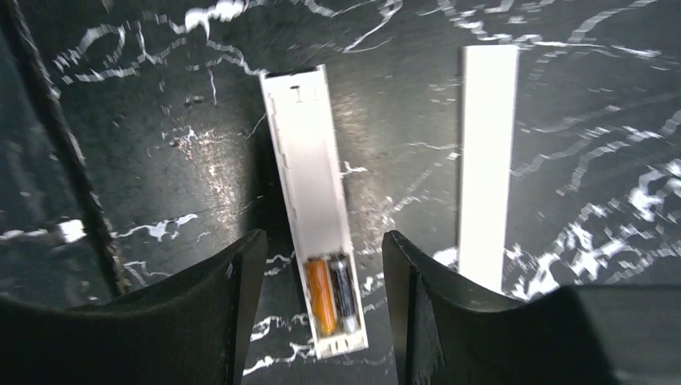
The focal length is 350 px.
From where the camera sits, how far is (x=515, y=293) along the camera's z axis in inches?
8.89

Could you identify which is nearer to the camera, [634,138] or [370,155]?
[370,155]

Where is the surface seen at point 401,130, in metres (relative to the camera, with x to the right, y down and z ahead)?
(0.033, -0.036, 0.193)

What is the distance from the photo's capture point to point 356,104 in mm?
186

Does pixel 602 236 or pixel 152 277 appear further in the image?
pixel 602 236

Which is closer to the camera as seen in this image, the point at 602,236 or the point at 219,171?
the point at 219,171

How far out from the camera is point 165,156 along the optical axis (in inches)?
6.98

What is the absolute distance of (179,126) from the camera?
17.5 cm

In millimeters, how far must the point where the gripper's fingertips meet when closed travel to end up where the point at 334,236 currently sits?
26

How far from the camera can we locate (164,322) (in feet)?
0.201

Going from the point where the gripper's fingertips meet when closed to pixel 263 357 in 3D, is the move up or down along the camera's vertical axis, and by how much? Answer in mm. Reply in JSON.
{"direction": "down", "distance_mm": 80}

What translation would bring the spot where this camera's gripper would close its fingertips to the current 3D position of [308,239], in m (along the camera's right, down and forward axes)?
(-0.008, 0.004, 0.025)

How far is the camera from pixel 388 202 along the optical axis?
0.200 meters

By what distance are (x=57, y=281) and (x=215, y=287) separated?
0.156 metres

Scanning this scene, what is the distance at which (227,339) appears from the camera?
0.097m

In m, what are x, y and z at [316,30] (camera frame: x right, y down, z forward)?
(-0.012, -0.084, 0.176)

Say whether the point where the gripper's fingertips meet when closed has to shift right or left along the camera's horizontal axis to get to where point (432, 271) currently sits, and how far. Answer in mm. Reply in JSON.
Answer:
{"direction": "right", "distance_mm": 33}

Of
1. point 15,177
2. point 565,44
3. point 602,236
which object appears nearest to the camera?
point 15,177

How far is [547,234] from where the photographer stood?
22.1cm

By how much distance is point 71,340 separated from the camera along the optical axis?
0.045 m

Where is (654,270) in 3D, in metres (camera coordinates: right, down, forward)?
(0.218, 0.052, 0.240)

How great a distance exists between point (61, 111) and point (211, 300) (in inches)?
5.82

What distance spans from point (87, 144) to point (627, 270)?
33.7 centimetres

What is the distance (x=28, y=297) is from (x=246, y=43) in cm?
17.7

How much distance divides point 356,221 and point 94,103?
0.146 meters

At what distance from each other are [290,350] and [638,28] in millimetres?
281

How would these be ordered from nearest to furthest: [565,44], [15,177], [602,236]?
[15,177] < [565,44] < [602,236]
